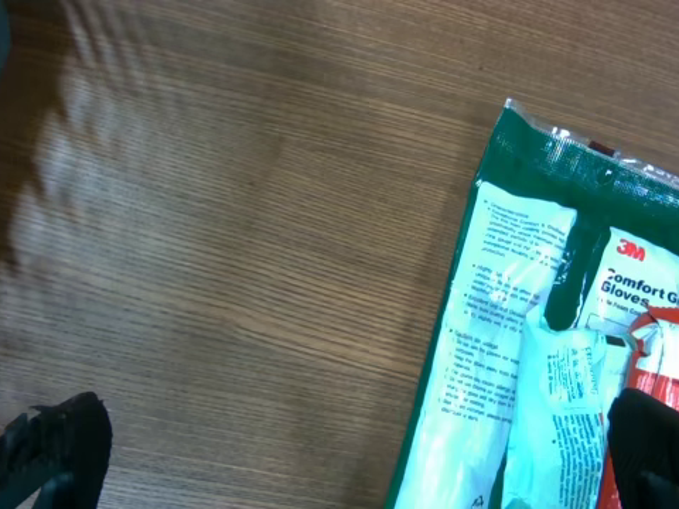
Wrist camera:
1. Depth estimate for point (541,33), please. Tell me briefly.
Depth: 10.3 inches.
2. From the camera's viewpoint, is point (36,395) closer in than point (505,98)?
Yes
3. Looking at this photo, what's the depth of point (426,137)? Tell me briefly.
Point (426,137) sits about 9.7 inches away.
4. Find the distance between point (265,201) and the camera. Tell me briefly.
9.2 inches from the camera.
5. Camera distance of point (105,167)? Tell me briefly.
Somewhere near 9.1 inches.
